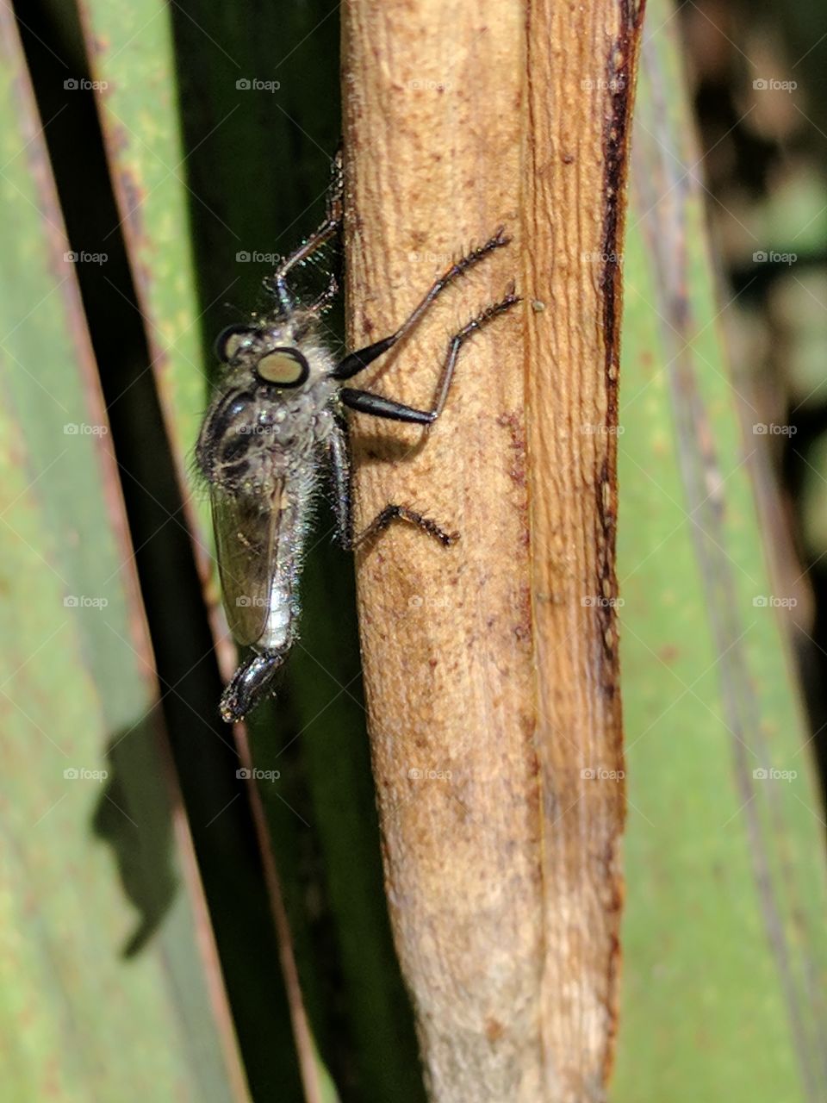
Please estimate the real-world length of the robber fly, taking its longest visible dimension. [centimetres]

The object referred to as the robber fly is roughly 2.2 centimeters long.

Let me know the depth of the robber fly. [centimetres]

Relative to the camera, the robber fly sits at a depth of 7.2 centimeters.

